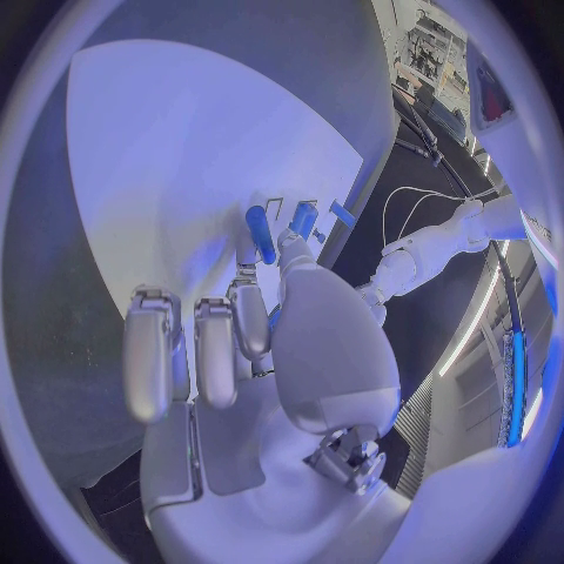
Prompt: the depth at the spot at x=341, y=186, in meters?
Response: 0.247 m.

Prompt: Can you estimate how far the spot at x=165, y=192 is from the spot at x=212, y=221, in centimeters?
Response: 3.8 cm.

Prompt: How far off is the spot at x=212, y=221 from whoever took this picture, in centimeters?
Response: 10.1 cm.

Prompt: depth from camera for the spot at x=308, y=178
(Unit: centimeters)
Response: 15.9 cm.

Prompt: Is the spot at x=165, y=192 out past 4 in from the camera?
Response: No.

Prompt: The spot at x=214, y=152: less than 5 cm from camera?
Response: No.

